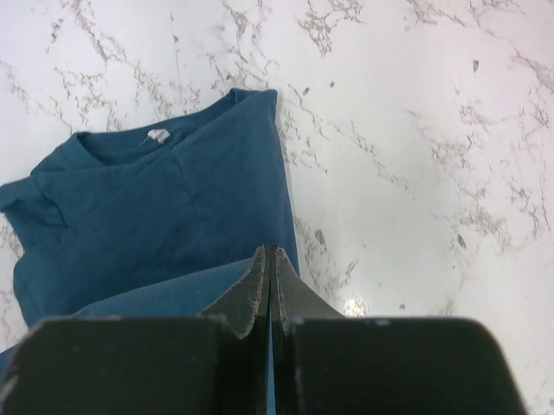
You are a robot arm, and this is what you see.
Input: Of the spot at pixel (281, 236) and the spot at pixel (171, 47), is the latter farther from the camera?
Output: Yes
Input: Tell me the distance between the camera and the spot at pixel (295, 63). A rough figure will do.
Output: Approx. 34 cm
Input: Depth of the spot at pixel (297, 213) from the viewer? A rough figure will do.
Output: Approx. 32 cm
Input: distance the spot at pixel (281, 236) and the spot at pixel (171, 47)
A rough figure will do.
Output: Approx. 23 cm
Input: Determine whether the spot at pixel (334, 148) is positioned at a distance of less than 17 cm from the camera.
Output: No
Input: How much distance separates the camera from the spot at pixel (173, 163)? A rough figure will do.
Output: Approx. 31 cm
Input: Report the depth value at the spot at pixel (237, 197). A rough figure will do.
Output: Approx. 31 cm
